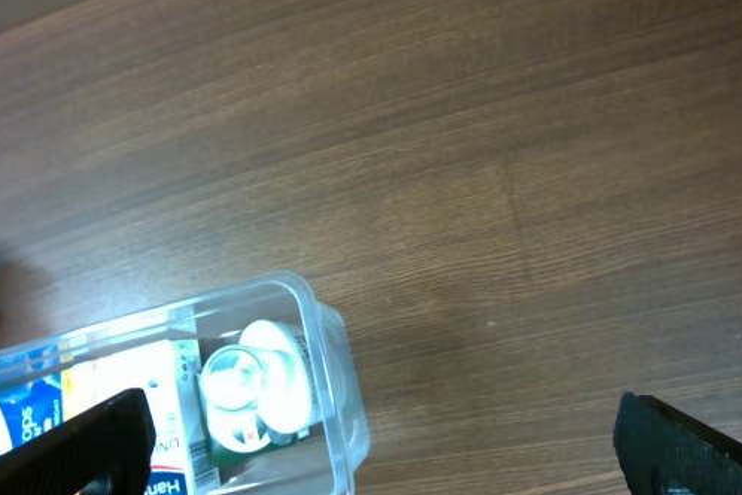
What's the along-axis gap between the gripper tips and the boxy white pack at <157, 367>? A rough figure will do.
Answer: 185 millimetres
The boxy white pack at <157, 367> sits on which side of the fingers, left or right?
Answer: Left
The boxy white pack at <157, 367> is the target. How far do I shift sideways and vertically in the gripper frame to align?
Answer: 162 millimetres left / 143 millimetres down
